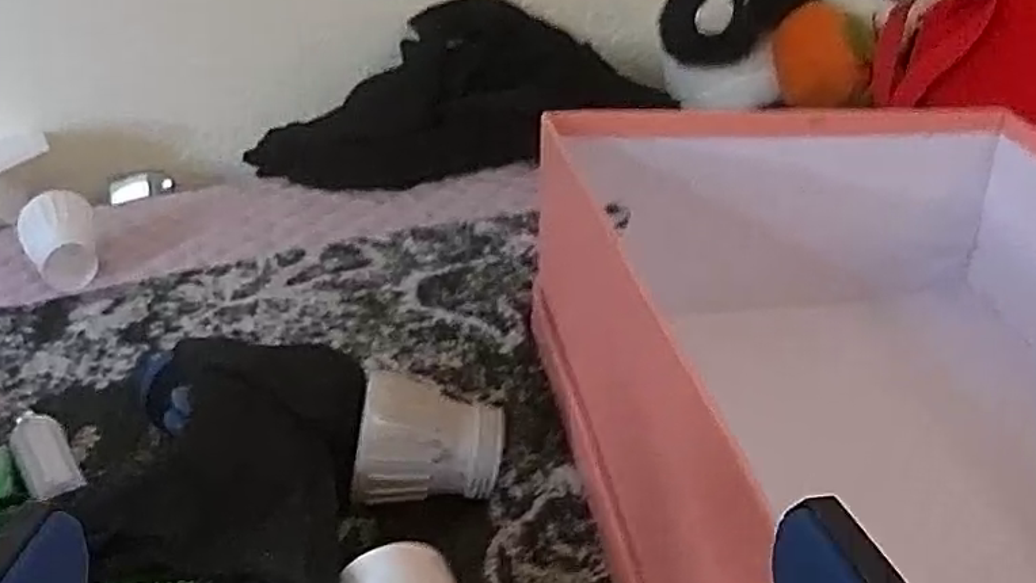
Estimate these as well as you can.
<question>If a cord tied at the lens exactly reached the white ribbed cup, would it be too short for the panda plush?</question>
<answer>Yes.</answer>
<question>Turn the picture a full 360 degrees. Is the panda plush now to the left or right of the white ribbed cup?</question>
<answer>Right.</answer>
<question>Relative to the panda plush, is steering to the right a move toward or away from it?</question>
<answer>Toward.</answer>
<question>To slide the open pink box located at [722, 437] toward the centre of the photo, which side of it should you push on, left or right?</question>
<answer>Right.</answer>
<question>By the rule that equal-sized things look smaller with distance, which of two equal-sized objects at these positions would seem smallest, the white ribbed cup or the panda plush?</question>
<answer>The panda plush.</answer>
